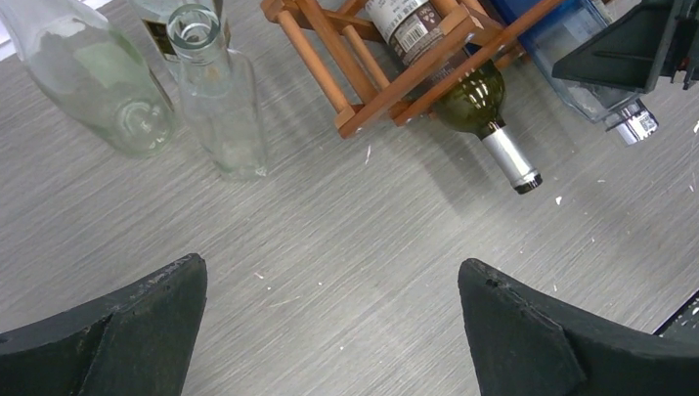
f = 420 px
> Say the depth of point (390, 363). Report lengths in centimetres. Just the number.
45.9
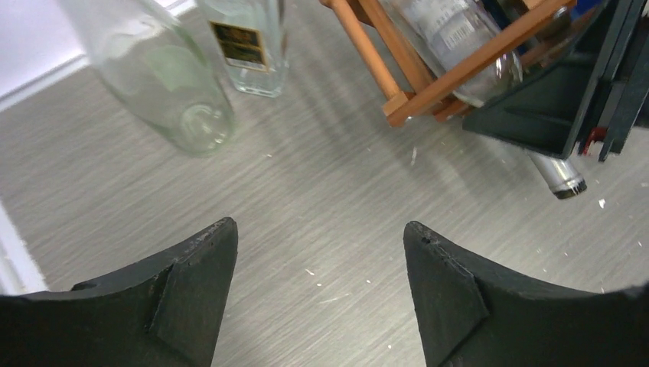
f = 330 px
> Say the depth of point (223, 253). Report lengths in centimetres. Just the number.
13.0
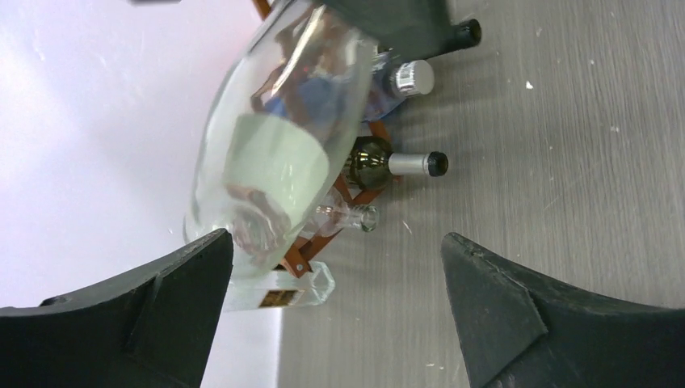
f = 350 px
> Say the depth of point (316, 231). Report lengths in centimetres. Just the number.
44.2
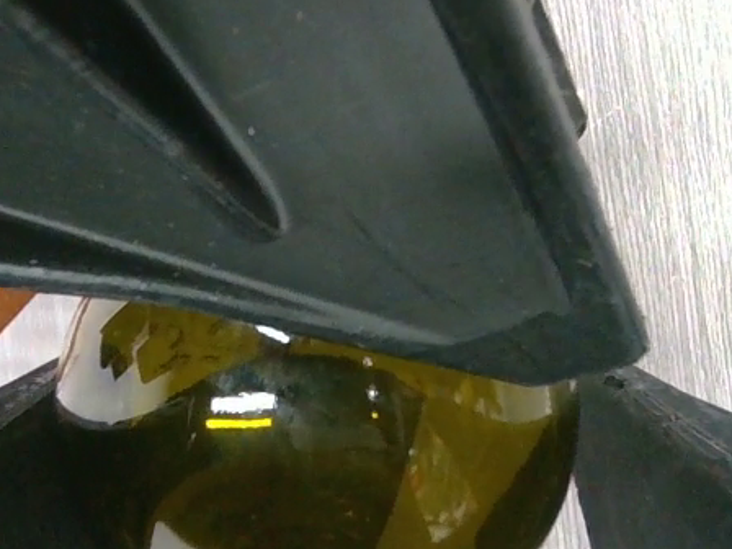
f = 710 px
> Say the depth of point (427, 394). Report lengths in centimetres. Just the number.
8.6
